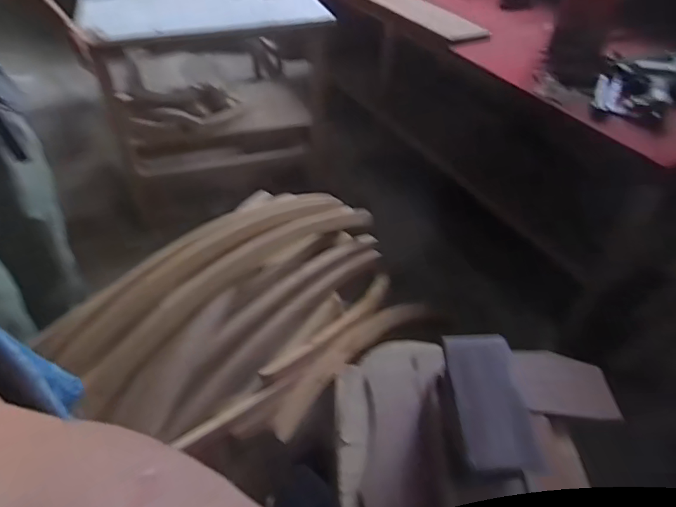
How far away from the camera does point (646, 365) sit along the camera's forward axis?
135.7 centimetres

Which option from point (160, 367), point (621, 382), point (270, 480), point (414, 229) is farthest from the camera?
point (414, 229)

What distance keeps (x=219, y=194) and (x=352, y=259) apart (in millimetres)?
966

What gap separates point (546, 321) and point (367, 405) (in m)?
1.118

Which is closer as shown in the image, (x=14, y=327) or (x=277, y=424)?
(x=277, y=424)

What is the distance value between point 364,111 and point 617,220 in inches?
49.06

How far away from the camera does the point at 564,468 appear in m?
0.873

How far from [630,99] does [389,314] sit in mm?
860

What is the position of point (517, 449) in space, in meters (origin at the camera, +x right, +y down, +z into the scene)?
(0.262, 0.287, 0.703)

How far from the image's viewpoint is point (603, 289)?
1.543 meters

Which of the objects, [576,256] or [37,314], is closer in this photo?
[37,314]

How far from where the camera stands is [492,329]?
6.668 ft

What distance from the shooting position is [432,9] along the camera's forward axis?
1.712 metres

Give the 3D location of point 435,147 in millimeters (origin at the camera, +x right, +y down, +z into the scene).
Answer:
(412, -444, 2024)

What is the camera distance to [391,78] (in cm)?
207.3

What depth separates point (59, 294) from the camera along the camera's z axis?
114.9 centimetres

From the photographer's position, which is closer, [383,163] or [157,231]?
[157,231]

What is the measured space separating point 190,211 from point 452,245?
1.117 meters

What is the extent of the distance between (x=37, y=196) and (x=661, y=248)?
1.554 meters

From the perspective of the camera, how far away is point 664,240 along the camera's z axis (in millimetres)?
1276

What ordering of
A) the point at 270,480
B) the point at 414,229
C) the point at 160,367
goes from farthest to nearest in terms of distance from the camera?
the point at 414,229 > the point at 270,480 > the point at 160,367

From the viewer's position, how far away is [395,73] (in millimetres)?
2046

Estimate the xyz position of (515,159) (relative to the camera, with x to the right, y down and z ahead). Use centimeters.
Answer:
(63.1, -33.5, 171.2)
